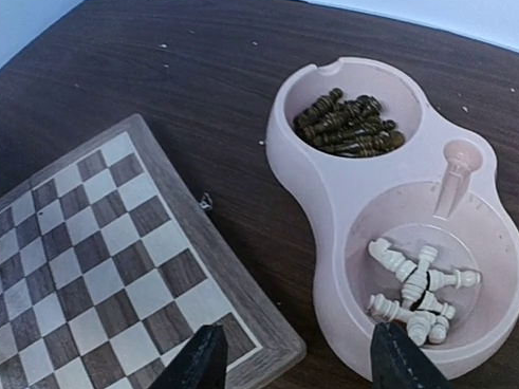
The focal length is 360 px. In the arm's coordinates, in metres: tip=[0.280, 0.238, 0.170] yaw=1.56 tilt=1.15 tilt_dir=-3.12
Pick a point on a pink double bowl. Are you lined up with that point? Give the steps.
Pink double bowl: at (428, 192)
Spot straight below the gripper: (319, 384)
Error right in the picture: about 0.089 m
Error up in the picture: about 0.124 m
Picture right, in the arm's axes = (cos(yaw), sin(yaw)) = (cos(1.56), sin(1.56)) = (0.011, 1.000)
Picture up, in the arm's axes = (-sin(yaw), cos(yaw)) = (-1.000, 0.011)
Move = error right * picture right + error up * picture up = 0.089 * (0.011, 1.000) + 0.124 * (-1.000, 0.011) = (-0.123, 0.090) m
Goal = tip + move = (0.280, 0.238) + (-0.123, 0.090) = (0.157, 0.328) m
Distance to move = sqrt((-0.123)^2 + 0.090^2) = 0.152 m
Lined up (within 0.02 m)? 0.152 >= 0.02, so no
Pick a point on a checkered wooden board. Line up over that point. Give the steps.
Checkered wooden board: at (96, 288)
Spot straight below the gripper: (319, 384)
Error right in the picture: about -0.167 m
Error up in the picture: about 0.058 m
Picture right, in the arm's axes = (cos(yaw), sin(yaw)) = (cos(1.56), sin(1.56)) = (0.011, 1.000)
Picture up, in the arm's axes = (-sin(yaw), cos(yaw)) = (-1.000, 0.011)
Move = error right * picture right + error up * picture up = -0.167 * (0.011, 1.000) + 0.058 * (-1.000, 0.011) = (-0.060, -0.166) m
Goal = tip + move = (0.280, 0.238) + (-0.060, -0.166) = (0.220, 0.072) m
Distance to move = sqrt((-0.060)^2 + (-0.166)^2) = 0.177 m
Lined up before the move (within 0.02 m)? 0.177 >= 0.02, so no
